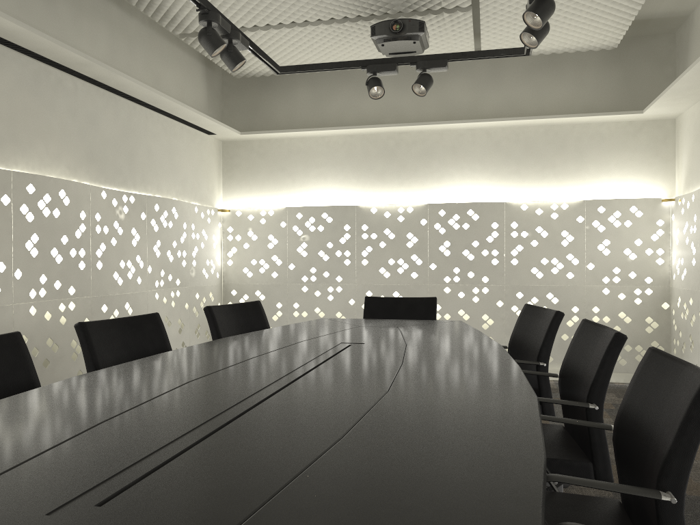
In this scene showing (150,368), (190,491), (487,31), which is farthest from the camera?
(487,31)

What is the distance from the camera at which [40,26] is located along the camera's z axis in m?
3.22

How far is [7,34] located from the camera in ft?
9.23

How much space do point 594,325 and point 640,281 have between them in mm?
2814

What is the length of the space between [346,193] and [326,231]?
0.39m

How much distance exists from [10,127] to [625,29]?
12.4 feet

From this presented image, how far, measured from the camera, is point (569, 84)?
4.76 m

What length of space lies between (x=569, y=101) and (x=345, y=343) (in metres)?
3.41

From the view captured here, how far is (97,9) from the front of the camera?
369 centimetres

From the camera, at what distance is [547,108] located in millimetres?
4797

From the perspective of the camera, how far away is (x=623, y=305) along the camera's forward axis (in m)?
4.57

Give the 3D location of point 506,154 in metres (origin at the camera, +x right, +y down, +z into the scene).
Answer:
(1.26, -0.87, 4.87)

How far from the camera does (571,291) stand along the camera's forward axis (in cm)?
463

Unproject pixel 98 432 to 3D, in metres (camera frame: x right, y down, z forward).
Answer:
(-0.47, 0.32, 1.13)

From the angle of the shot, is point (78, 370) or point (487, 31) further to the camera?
point (487, 31)

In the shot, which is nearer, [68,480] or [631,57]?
[68,480]

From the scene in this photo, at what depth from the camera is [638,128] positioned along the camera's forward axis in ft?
15.3

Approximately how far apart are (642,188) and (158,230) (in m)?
3.62

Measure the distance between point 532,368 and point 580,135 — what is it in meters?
2.78

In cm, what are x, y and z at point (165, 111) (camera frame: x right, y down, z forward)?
(-132, -107, 431)

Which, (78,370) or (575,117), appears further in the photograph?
(575,117)

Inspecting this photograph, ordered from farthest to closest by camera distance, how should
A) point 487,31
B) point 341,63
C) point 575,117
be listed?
point 575,117, point 487,31, point 341,63

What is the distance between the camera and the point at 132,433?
1.12m
